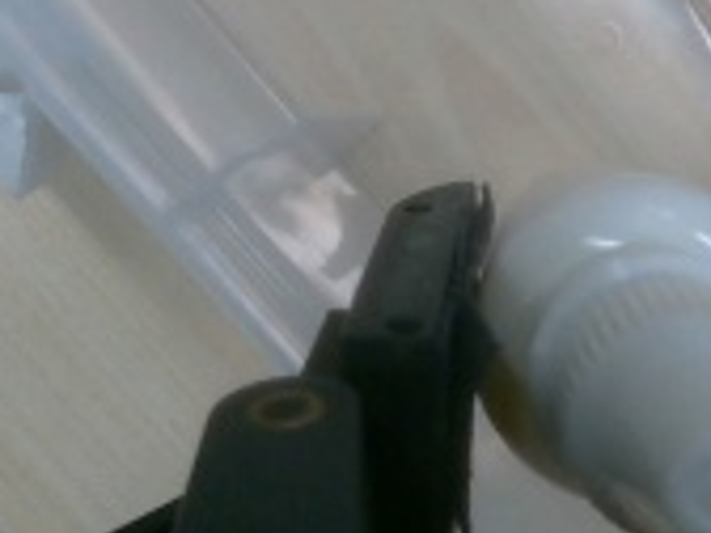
> Would you say the point at [594, 86] lies more than 50 centimeters from where the camera is? Return a boolean.
False
> Would you say the point at [332, 408] lies more than 20 centimeters from where the camera is? Return a boolean.
False
> Would you say the point at [641, 437] lies more than 9 centimeters from where the camera is? Return a boolean.
False
> Would you say the point at [48, 403] lies more than 10 centimeters from where the camera is? Return a boolean.
True
> Would you say the point at [65, 310] lies more than 20 centimeters from where the camera is? Return a boolean.
True
> Would you say the point at [222, 391] lies more than 10 centimeters from where the camera is? Return a boolean.
True
